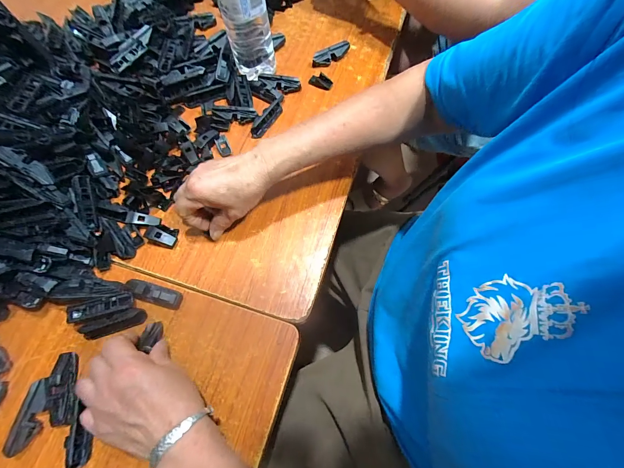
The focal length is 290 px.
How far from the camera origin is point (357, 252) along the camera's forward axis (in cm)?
51.8

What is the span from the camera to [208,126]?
459 mm

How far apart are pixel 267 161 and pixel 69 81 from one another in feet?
1.384

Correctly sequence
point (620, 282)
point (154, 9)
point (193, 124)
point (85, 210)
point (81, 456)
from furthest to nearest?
1. point (154, 9)
2. point (193, 124)
3. point (85, 210)
4. point (81, 456)
5. point (620, 282)

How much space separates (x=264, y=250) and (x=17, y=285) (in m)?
0.296

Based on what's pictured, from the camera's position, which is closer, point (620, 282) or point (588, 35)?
point (620, 282)

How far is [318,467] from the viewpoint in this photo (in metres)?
0.359

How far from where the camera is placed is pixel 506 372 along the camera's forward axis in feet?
0.598

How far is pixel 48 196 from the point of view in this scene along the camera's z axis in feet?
1.219

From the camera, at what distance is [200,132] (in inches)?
17.94

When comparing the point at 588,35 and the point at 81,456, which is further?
the point at 81,456

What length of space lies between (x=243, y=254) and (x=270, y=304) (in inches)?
3.09

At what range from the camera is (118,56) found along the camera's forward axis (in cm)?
49.3

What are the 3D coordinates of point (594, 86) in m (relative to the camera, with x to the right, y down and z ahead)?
(0.173, -0.090, 0.177)

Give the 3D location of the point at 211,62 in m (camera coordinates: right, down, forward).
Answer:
(-0.170, -0.291, 0.490)

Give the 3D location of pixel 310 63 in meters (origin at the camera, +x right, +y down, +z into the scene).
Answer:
(-0.002, -0.308, 0.522)

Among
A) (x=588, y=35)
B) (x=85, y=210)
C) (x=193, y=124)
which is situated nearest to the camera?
(x=588, y=35)

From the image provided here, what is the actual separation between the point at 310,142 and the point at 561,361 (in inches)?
11.10

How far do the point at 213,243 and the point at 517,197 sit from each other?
34.2 cm

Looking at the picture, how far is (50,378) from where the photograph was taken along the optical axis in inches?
12.76

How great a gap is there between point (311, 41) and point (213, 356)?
556 mm

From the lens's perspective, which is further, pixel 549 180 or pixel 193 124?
pixel 193 124

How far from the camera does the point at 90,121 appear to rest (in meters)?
0.431
